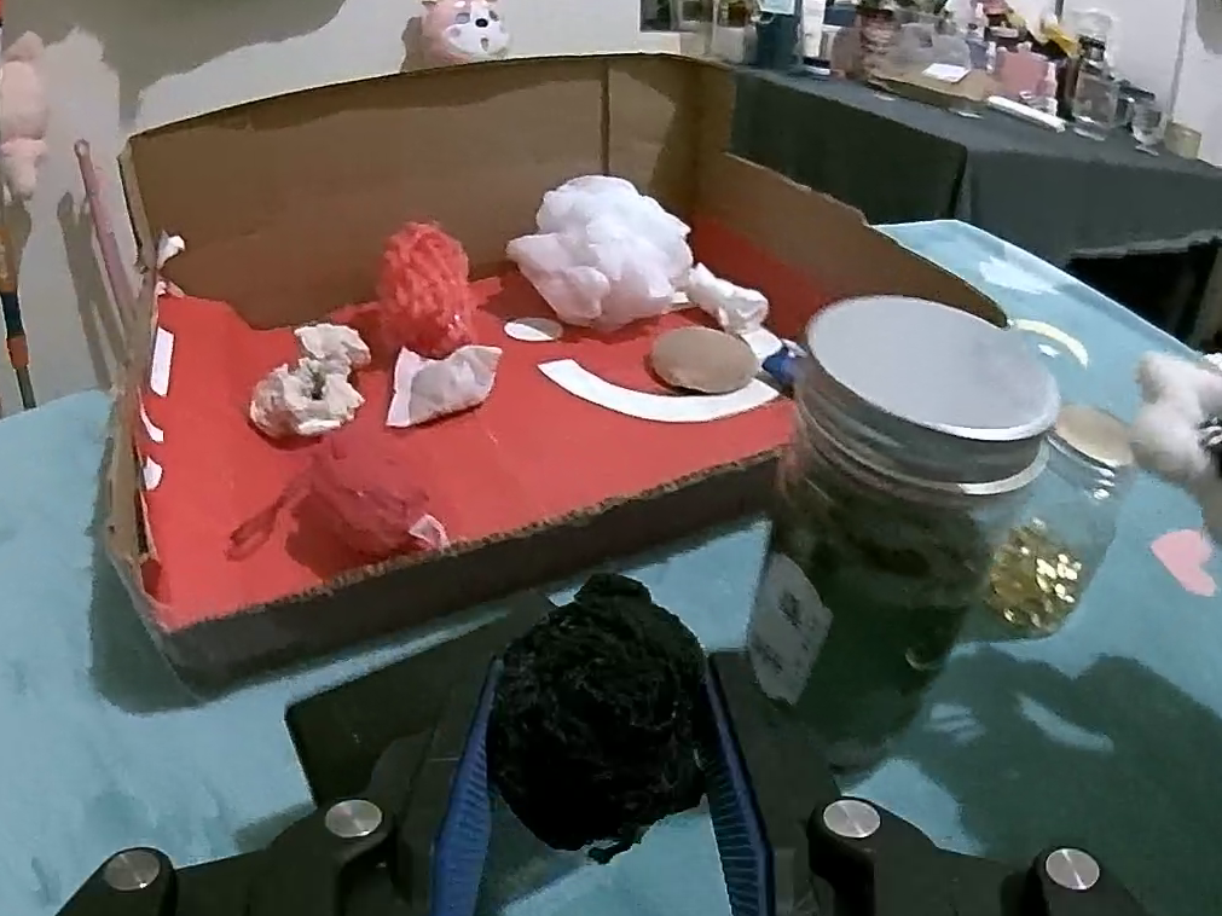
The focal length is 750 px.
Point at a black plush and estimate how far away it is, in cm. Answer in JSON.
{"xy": [600, 720], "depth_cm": 9.7}
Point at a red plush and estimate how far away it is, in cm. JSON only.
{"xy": [424, 295], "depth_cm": 34.8}
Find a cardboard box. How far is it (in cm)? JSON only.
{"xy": [284, 197], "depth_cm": 36.9}
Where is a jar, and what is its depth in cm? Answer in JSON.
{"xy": [908, 464], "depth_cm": 13.0}
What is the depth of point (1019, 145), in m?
0.84
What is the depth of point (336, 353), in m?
0.34
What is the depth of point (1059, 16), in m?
1.47
